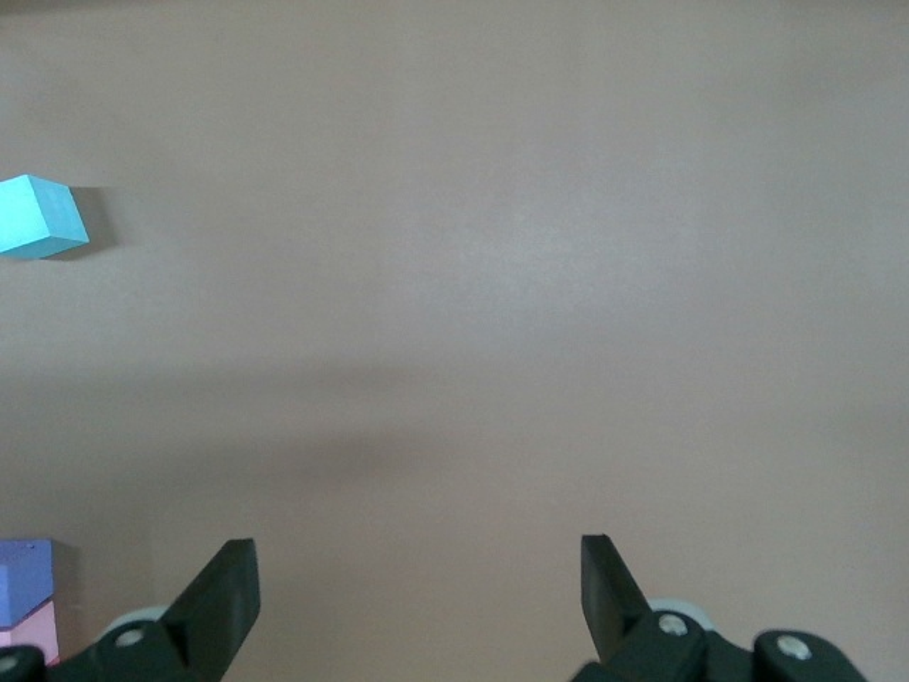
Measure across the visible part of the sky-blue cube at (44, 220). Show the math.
Real size ~ 7.9 cm
Endpoints: (44, 179), (44, 257)
Size in the image = 257 - 179 = 78 px
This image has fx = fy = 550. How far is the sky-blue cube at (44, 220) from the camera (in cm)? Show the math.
Distance from the camera = focal length * real size / size in the image = 550 * 7.9 / 78 = 55.7 cm
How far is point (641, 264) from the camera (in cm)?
58.7
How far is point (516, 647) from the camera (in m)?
0.616
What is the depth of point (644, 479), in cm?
60.5
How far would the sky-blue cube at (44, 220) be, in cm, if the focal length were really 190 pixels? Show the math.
Distance from the camera = focal length * real size / size in the image = 190 * 7.9 / 78 = 19.2 cm
